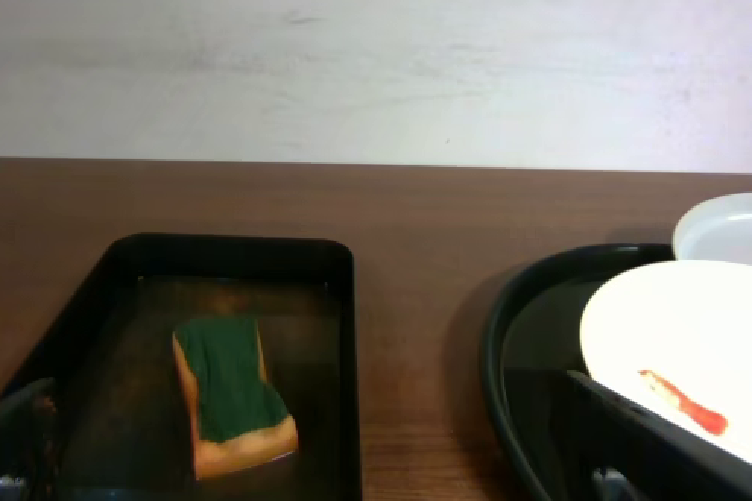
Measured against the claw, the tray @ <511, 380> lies right.
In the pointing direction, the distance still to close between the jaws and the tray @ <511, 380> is 17cm.
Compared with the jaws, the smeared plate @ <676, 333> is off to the right.
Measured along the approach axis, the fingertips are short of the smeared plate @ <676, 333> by 21cm.
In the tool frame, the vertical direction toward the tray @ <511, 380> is down.
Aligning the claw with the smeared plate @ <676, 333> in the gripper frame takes 25cm right and 14cm down.
